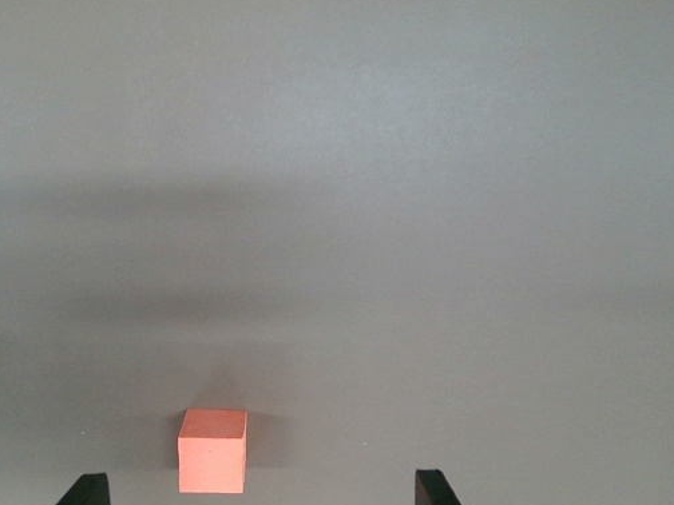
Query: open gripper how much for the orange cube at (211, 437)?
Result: That'd be about 0.063 m.
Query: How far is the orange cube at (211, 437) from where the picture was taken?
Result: 0.489 m or so.
